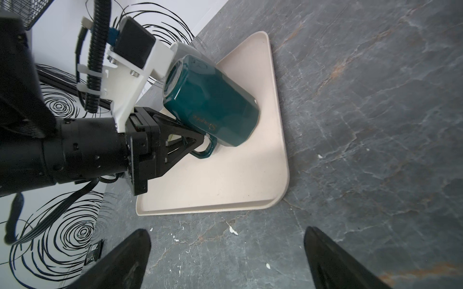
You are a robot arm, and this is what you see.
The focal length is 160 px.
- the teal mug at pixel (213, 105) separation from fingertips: 13.0 cm
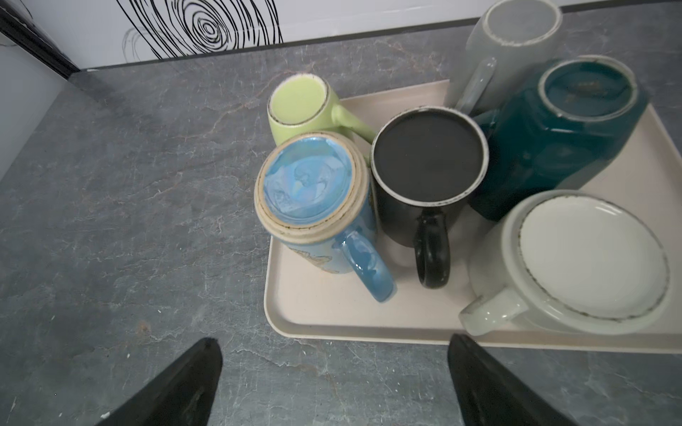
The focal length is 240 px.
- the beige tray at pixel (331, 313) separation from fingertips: 14.9 cm
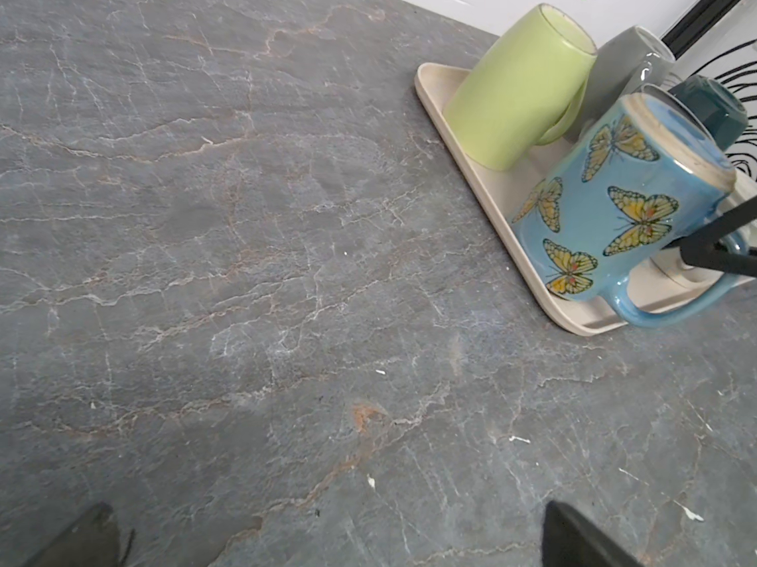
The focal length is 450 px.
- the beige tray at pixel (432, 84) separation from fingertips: 39.6 cm
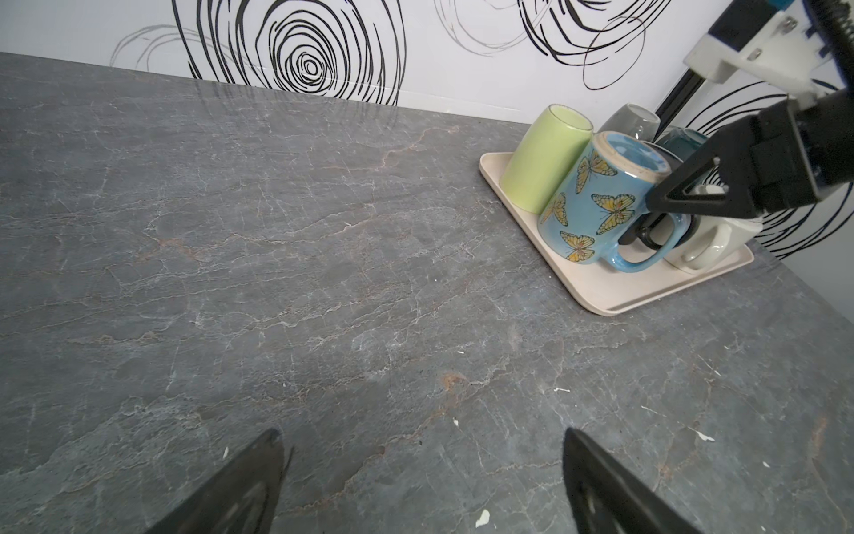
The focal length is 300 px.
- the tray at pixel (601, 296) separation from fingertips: 31.3 cm
